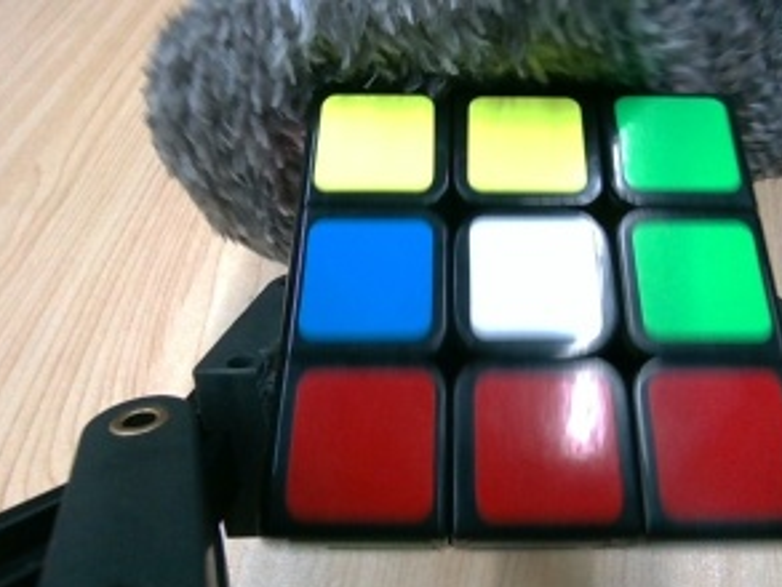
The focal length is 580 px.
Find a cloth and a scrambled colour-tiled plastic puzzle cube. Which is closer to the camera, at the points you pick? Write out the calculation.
Cloth: pixel (225, 108), depth ~ 10.0 cm
Scrambled colour-tiled plastic puzzle cube: pixel (532, 308), depth ~ 7.4 cm
Depths: 7.4 < 10.0
Closer to the camera: scrambled colour-tiled plastic puzzle cube
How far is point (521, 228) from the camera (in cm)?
7.8
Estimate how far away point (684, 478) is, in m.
0.066
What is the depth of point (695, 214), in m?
0.079
